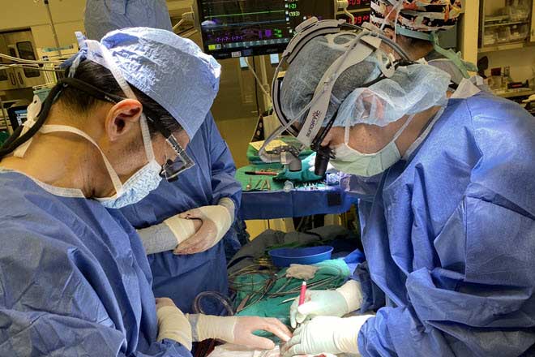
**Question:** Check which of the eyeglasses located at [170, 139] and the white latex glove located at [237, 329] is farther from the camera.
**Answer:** white latex glove

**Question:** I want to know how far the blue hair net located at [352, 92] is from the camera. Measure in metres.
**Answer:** 0.920

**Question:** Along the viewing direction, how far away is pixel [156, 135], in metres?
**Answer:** 0.838

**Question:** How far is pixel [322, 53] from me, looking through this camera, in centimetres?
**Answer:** 93.5

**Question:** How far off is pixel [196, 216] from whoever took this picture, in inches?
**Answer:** 46.6

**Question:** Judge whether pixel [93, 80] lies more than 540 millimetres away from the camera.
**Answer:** yes

